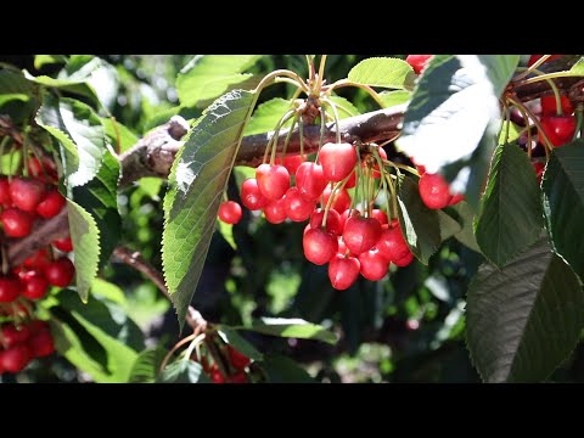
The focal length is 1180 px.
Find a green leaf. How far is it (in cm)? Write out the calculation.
Position in the image: (198, 192)
Edges: (179, 321), (228, 93)
Size in pixels = sqrt((228 - 179)^2 + (321 - 93)^2) = 233 px
Real size: about 12.2 cm
Distance from the camera = focal length * real size / size in pixels = 1180 * 12.2 / 233 = 61.8 cm
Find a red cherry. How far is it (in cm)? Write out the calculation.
Position in the image: (361, 234)
Edges: (347, 245), (378, 222)
Size in pixels = sqrt((378 - 347)^2 + (245 - 222)^2) = 39 px
Real size: about 2.1 cm
Distance from the camera = focal length * real size / size in pixels = 1180 * 2.1 / 39 = 63.5 cm
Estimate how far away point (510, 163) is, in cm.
58.3
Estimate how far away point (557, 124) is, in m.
0.602
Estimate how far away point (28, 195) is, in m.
0.770
